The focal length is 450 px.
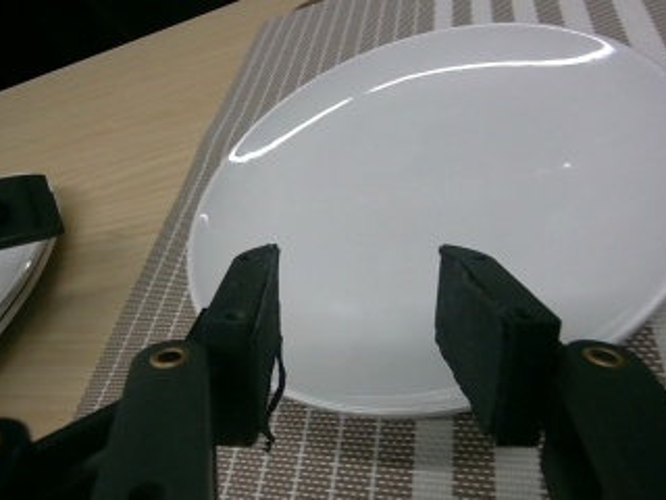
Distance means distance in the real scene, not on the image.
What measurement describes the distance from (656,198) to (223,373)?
146 mm

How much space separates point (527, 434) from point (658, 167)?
12.4 centimetres

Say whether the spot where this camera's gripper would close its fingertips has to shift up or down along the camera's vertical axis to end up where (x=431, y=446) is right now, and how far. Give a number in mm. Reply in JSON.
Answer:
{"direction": "down", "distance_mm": 52}

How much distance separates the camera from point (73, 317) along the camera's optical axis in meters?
0.237

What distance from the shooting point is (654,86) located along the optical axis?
0.168m

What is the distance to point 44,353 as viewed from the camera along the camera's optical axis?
0.228m

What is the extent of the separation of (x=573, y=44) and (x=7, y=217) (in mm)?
248

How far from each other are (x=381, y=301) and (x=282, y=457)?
6.5cm

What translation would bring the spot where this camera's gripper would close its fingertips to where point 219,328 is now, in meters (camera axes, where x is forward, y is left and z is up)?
(-0.044, 0.023, -0.005)

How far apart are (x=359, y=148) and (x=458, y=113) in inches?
2.01

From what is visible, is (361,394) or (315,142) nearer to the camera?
(361,394)

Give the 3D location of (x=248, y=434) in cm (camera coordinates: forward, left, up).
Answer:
(7.4, 1.4, -3.0)

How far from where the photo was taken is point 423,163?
0.209 meters

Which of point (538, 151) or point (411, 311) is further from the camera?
point (538, 151)

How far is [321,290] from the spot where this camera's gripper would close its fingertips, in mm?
74

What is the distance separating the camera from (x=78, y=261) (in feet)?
0.884

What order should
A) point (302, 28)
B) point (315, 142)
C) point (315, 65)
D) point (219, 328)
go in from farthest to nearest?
1. point (302, 28)
2. point (315, 65)
3. point (315, 142)
4. point (219, 328)

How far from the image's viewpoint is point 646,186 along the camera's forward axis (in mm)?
151

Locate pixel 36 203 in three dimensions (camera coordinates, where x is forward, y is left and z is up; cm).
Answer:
(18.6, 12.5, 2.0)

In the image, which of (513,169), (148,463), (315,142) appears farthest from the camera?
(315,142)

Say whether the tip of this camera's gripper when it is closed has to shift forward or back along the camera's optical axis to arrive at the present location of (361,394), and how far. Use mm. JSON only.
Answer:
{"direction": "forward", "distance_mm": 23}

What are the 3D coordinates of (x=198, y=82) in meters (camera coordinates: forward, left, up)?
(0.364, 0.110, 0.136)

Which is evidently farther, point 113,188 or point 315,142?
point 113,188

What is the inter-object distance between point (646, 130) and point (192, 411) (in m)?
0.179

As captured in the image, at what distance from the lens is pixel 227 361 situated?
0.070 metres

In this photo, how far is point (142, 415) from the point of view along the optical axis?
0.055m

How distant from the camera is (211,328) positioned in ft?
0.227
